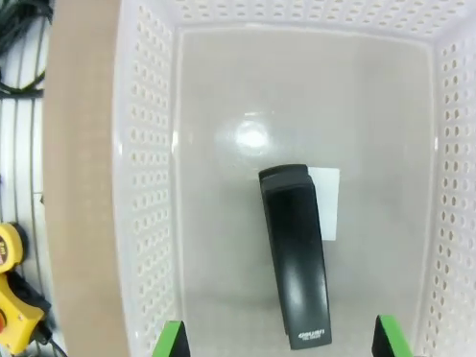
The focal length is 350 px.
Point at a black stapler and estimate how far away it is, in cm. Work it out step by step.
Location: (296, 269)
Endpoints: (272, 261), (322, 252)
Size in pixels = √((322 - 272)² + (261 - 252)²) = 51 px
Real size ≈ 2.9 cm
Distance = focal length · real size / size in pixels = 350 · 2.9 / 51 = 19.9 cm
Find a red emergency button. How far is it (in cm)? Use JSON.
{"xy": [2, 313], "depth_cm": 32.5}
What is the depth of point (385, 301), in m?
0.25
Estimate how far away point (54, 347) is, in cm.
39.3
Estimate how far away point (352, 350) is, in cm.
26.0
